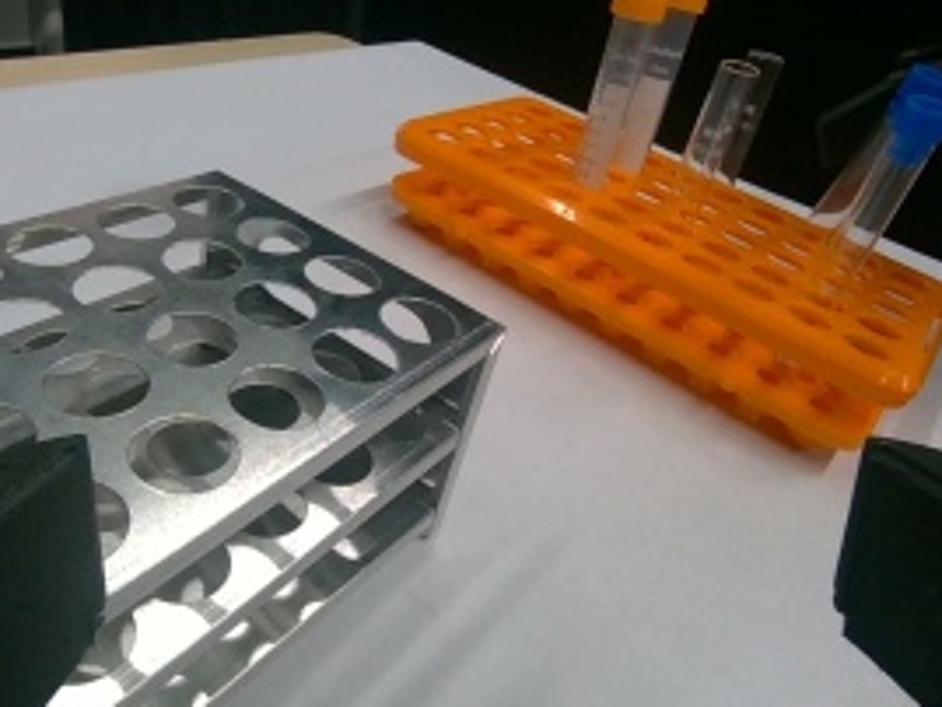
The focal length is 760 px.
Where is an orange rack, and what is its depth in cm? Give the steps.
Position in the image: (695, 278)
Opposite edges: (397, 142), (917, 387)
Size in the image = √((917 − 397)² + (387 − 142)²) = 575 px
Real size ≈ 23.5 cm
Depth = focal length × real size / size in the image = 760 × 23.5 / 575 = 31.1 cm
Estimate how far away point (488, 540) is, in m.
0.232
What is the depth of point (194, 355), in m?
0.162
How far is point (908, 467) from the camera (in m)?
0.076
